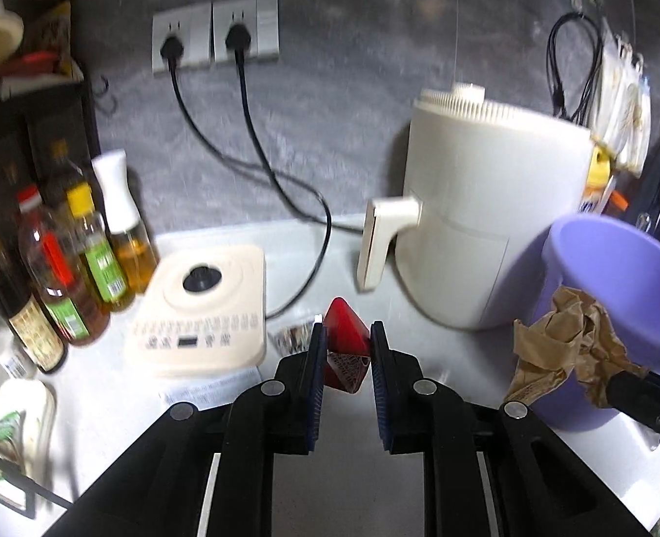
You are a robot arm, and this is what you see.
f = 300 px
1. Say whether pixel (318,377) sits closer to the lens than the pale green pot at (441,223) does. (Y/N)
I can't answer that: there isn't a pale green pot in the photo.
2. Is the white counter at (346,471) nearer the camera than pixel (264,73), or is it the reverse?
The closer one is the white counter at (346,471).
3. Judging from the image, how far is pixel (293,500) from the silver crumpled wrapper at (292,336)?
approx 16.8 cm
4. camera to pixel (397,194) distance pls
It's about 46.3 cm away.
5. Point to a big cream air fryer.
(483,226)
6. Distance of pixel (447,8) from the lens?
Around 28.8 cm.
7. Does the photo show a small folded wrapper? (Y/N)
Y
